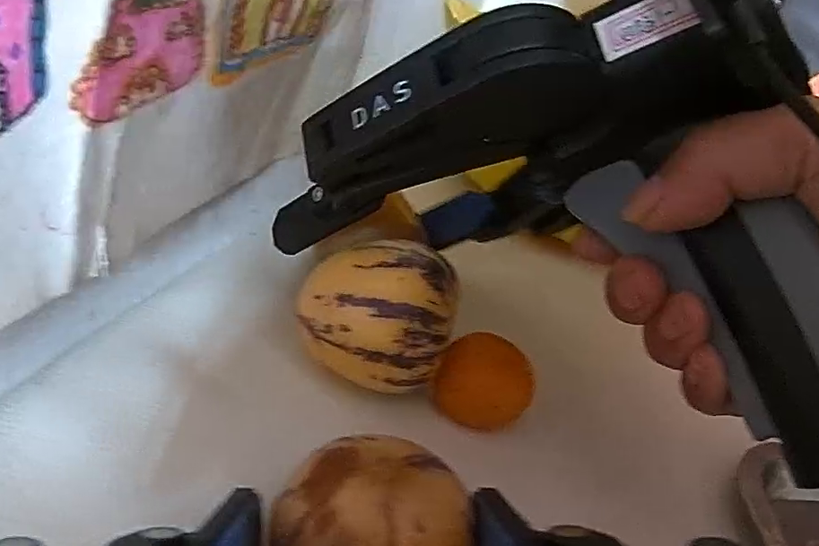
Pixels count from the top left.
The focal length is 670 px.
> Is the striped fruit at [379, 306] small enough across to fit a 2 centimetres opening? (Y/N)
N.
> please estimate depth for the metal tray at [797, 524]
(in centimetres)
22.5
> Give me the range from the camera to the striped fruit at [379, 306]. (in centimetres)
19.7
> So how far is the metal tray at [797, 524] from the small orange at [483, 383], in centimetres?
15.4
